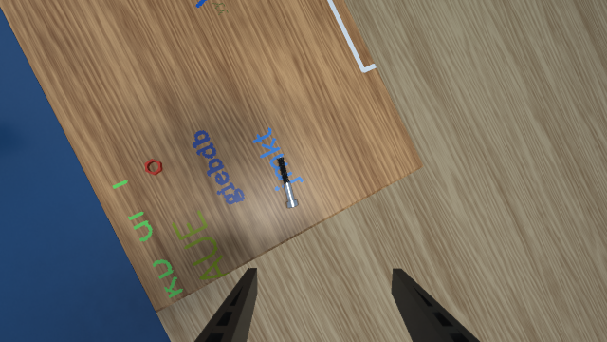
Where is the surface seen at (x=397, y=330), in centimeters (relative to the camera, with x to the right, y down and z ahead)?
(27.8, 46.9, 87.2)

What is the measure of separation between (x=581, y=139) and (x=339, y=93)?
1.263 m

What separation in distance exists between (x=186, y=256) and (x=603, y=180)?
4.715 feet

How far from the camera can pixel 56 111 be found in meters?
0.194

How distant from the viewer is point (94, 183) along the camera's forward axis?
0.642 feet

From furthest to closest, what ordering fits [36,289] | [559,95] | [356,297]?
[559,95]
[356,297]
[36,289]

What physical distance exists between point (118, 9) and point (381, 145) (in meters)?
0.215

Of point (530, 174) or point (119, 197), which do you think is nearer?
point (119, 197)

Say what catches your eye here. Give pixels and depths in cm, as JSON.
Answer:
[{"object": "bolt", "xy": [286, 184], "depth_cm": 21.3}, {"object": "nut", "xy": [148, 166], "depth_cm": 20.1}]

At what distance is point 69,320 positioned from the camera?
0.615ft

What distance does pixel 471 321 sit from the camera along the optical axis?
920mm

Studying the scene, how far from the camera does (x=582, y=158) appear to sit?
104.6cm

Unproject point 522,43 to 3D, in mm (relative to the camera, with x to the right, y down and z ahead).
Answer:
(760, -444, 1027)

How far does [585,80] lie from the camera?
107.1 cm

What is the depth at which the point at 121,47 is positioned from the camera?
0.204 m

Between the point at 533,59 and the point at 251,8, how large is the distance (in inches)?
47.16

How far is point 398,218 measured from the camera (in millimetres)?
895

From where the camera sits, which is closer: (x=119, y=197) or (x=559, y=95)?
(x=119, y=197)
